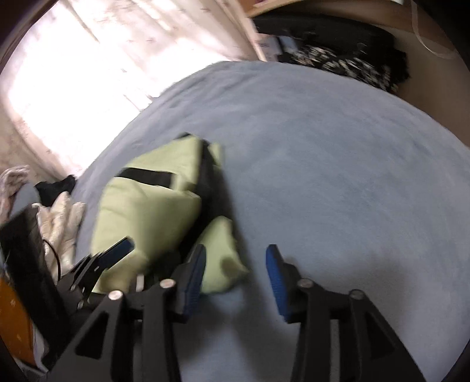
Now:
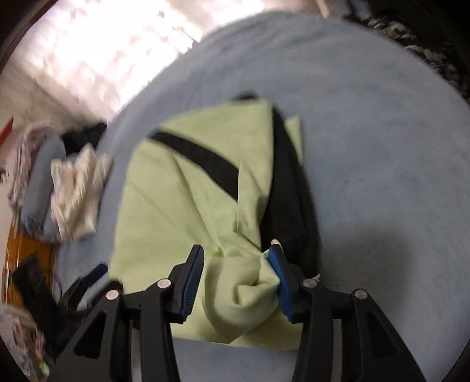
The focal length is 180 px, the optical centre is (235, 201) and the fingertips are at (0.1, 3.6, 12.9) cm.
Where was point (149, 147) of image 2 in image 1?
[118, 181]
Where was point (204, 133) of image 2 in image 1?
[156, 163]
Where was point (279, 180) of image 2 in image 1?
[204, 178]
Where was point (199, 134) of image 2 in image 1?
[153, 164]
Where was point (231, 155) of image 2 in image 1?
[174, 170]
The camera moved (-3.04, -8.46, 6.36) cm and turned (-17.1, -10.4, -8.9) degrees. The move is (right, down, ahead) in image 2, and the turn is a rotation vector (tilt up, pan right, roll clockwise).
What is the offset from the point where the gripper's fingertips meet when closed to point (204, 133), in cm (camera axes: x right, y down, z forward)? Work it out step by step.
Same point in image 1: (156, 163)
Lens distortion: small
Corrected for the turn = (156, 163) rotated by (17.1, 10.4, 8.9) degrees = (197, 95)
Disparity in y = 95 − 133 = -38 px
Pixels from centre = 95 − 201 = -106 px
Depth = (focal length × move down − pixels from centre × move ahead) ÷ disparity = (180 × (-8.46) − (-106) × 6.36) ÷ (-38) = (-1522.8 − (-674.16)) ÷ (-38) = -848.64 ÷ (-38) = 22.3 cm
Right of the camera ≈ -4.1 cm
Down from the camera ≈ -9.0 cm
Offset = (right, down, depth) − fingertips = (-4.1, -9.0, 22.3) − (0.1, 3.6, 12.9) = (-4.2, -12.6, 9.4) cm
Between the fingers? no
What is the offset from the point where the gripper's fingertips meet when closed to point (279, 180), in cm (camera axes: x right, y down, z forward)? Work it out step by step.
Same point in image 1: (204, 178)
Lens distortion: small
Corrected for the turn = (204, 178) rotated by (17.1, 10.4, 8.9) degrees = (244, 118)
Disparity in y = 118 − 180 = -62 px
Pixels from centre = 118 − 201 = -83 px
Depth = (focal length × move down − pixels from centre × move ahead) ÷ disparity = (180 × (-8.46) − (-83) × 6.36) ÷ (-62) = (-1522.8 − (-527.88)) ÷ (-62) = -994.92 ÷ (-62) = 16.0 cm
Right of the camera = (x − centre x) × depth ÷ focal length = (279 − 235) × 16.0 ÷ 180 = 3.9 cm
Down from the camera = (y − centre y) × depth ÷ focal length = (180 − 201) × 16.0 ÷ 180 = -1.9 cm
Offset = (right, down, depth) − fingertips = (3.9, -1.9, 16.0) − (0.1, 3.6, 12.9) = (3.8, -5.5, 3.1) cm
Between the fingers? no
